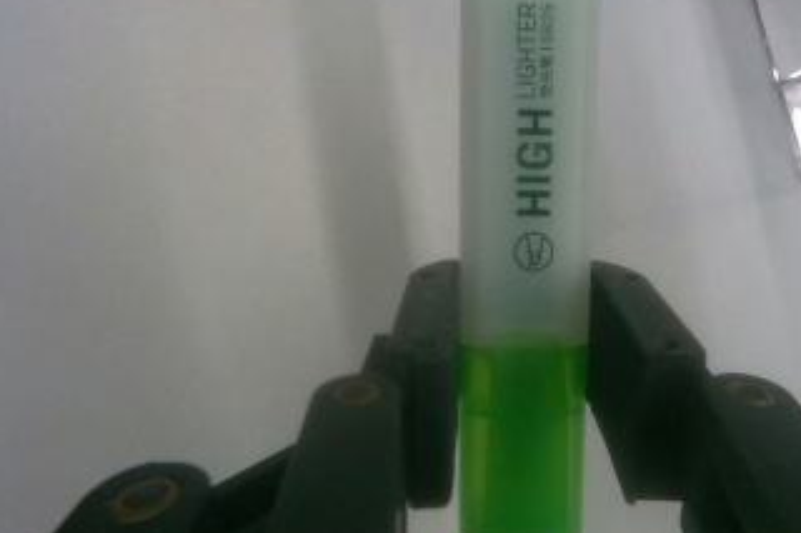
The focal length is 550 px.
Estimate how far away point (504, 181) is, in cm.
7.7
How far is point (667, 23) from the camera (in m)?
0.201
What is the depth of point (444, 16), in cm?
17.3
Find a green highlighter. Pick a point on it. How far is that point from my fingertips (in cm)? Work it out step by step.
Where the fingertips would meet: pixel (517, 300), depth ≈ 11.2 cm
Green highlighter: pixel (529, 6), depth ≈ 7.5 cm
Forward = object depth - fingertip depth = 7.5 - 11.2 = -3.7 cm
Right of the fingertips ≈ -0.1 cm
Down from the fingertips ≈ -4.3 cm
Distance = sqrt(forward^2 + right^2 + down^2) = sqrt((-3.7)^2 + (-0.1)^2 + (-4.3)^2) = 5.7 cm
